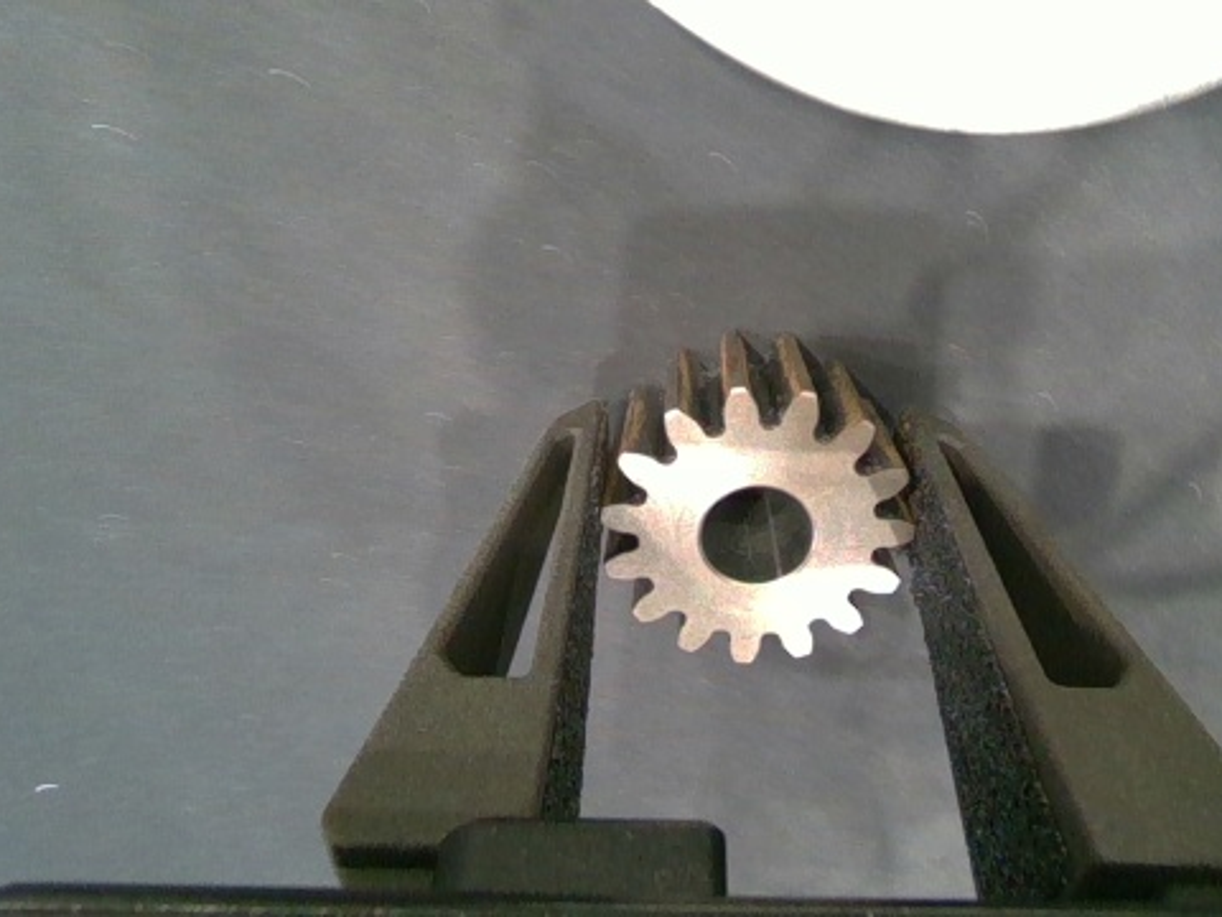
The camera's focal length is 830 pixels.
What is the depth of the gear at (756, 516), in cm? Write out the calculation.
Actual span ≈ 4.3 cm
Edges: (748, 344), (763, 636)
Span in pixels = sqrt((763 - 748)^2 + (636 - 344)^2) = 292 px
Distance from the camera = focal length * actual span / span in pixels = 830 * 4.3 / 292 = 12.2 cm
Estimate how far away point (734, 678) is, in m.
0.153
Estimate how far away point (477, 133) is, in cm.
11.2
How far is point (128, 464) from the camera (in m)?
0.135
